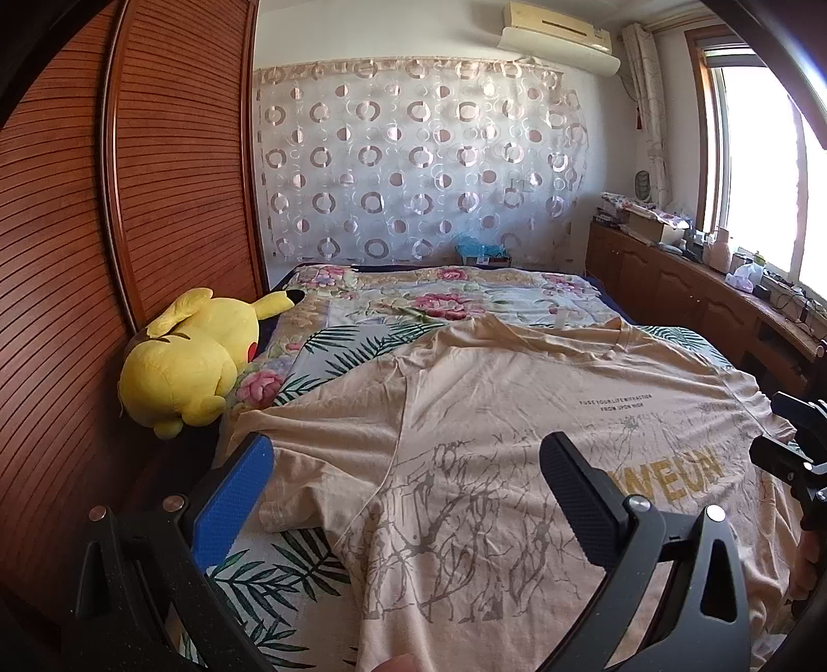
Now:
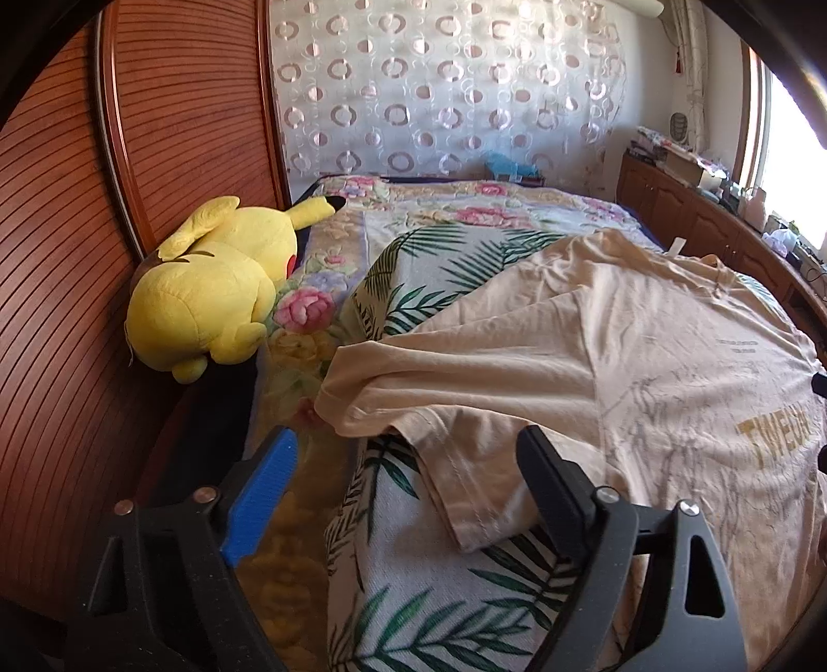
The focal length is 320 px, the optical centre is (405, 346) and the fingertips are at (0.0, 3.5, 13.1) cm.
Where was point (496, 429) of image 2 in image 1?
[304, 465]
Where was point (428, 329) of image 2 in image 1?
[293, 404]
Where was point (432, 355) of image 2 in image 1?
[285, 420]
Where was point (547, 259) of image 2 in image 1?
[410, 349]
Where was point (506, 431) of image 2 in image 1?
[311, 467]
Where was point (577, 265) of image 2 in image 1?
[440, 352]
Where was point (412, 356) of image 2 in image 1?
[273, 420]
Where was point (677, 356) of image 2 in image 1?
[509, 422]
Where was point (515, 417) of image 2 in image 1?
[318, 459]
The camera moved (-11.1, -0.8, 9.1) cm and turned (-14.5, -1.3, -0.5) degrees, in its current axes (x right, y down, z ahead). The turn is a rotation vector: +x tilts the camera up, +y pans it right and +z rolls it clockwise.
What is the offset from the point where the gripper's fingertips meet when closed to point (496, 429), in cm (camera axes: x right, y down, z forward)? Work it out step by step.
In image 1: (304, 465)
Lens distortion: too large to triangulate
Estimated depth ≈ 13.7 cm
Right of the camera ≈ 4.1 cm
Down from the camera ≈ 3.8 cm
From the fingertips = (right, down, depth) − fingertips = (4.1, 3.8, 13.7) − (0.0, 3.5, 13.1) = (4.1, 0.3, 0.6) cm
If I closed now, would that point be between the fingertips? maybe
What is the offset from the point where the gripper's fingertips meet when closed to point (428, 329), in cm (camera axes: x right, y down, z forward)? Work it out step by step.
In image 1: (293, 404)
Lens distortion: small
Corrected for the turn = (293, 404) rotated by (14.5, 1.3, 0.5) degrees = (302, 321)
Parallax in x = 302 − 428 = -126 px
Pixels from centre = 302 − 405 = -103 px
Depth = (focal length × move right − pixels from centre × move ahead) / parallax = (320 × (-11.1) − (-103) × 9.1) / (-126) = (-3552 − (-937.3)) / (-126) = -2614.7 / (-126) = 20.8 cm
Right of the camera = (x − centre x) × depth / focal length = (428 − 405) × 20.8 / 320 = 1.5 cm
Down from the camera = (y − centre y) × depth / focal length = (329 − 346) × 20.8 / 320 = -1.1 cm
From the fingertips = (right, down, depth) − fingertips = (1.5, -1.1, 20.8) − (0.0, 3.5, 13.1) = (1.5, -4.6, 7.7) cm
If I closed now, would that point be between the fingertips? no
